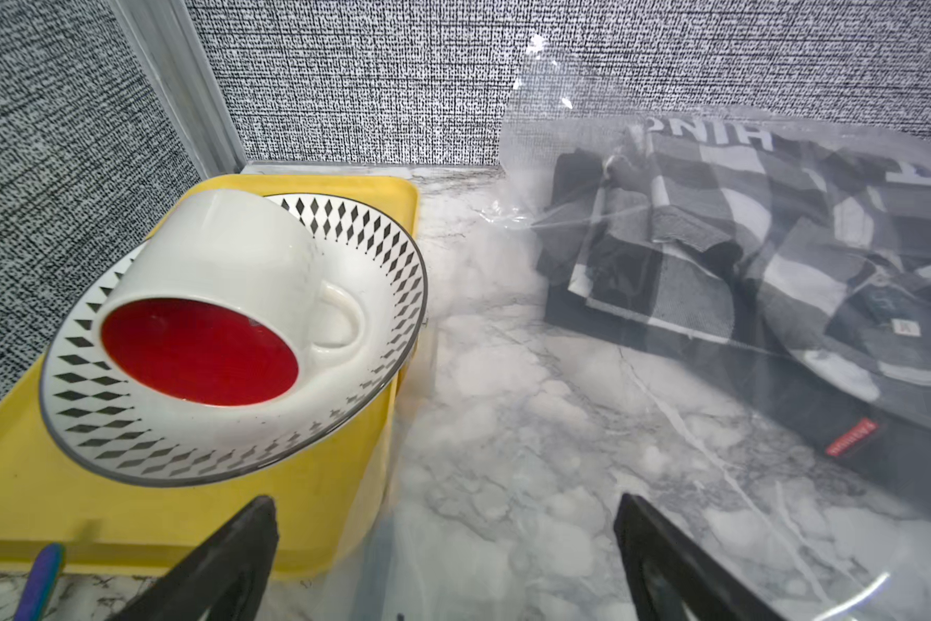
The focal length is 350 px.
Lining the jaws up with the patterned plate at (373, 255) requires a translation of 4.8 centimetres left and 0.9 centimetres up.
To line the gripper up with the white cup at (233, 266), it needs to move 9.2 centimetres left.
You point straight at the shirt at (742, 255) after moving 17.0 centimetres right and 2.6 centimetres up.
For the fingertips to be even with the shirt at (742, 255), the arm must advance 12.8 centimetres.
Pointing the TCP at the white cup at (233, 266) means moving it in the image up.
